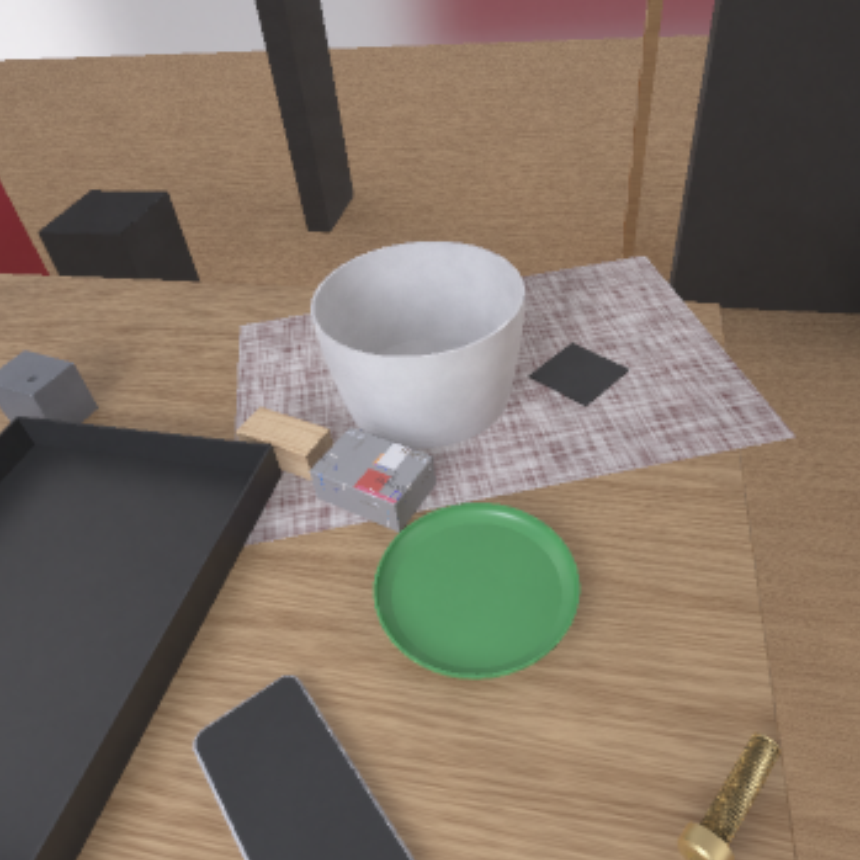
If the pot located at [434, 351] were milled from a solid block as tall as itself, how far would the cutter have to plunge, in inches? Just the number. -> 3.8
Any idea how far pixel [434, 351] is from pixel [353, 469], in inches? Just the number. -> 7.4
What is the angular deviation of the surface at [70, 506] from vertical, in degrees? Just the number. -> 90
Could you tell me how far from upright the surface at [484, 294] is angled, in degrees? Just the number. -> 6
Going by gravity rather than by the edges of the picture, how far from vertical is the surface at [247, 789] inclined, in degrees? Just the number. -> 90
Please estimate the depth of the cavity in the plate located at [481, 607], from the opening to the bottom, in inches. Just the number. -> 0.4
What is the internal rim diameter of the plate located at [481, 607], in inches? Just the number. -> 5.3
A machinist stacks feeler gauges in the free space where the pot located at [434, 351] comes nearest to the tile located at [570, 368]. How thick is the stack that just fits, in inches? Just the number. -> 0.7
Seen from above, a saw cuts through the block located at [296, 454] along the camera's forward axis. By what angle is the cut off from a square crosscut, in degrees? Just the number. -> 29
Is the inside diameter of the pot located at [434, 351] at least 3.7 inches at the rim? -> yes
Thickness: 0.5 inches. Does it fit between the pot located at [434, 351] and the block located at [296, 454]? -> yes
